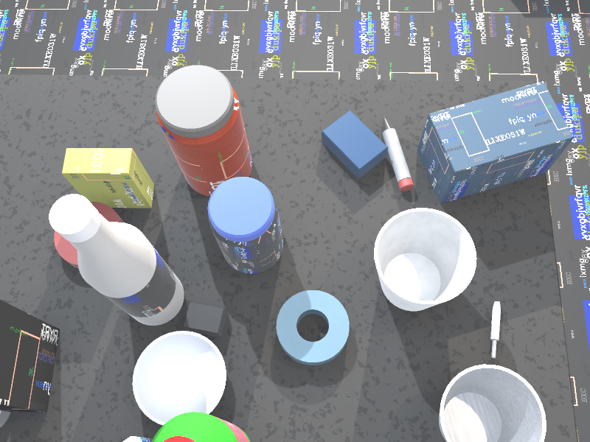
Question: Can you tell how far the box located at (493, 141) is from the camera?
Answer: The camera is 594 mm from the box located at (493, 141).

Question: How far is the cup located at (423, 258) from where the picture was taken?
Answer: 631 mm.

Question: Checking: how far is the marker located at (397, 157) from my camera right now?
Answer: Estimated at 663 mm.

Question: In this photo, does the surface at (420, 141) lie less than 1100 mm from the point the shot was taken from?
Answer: Yes

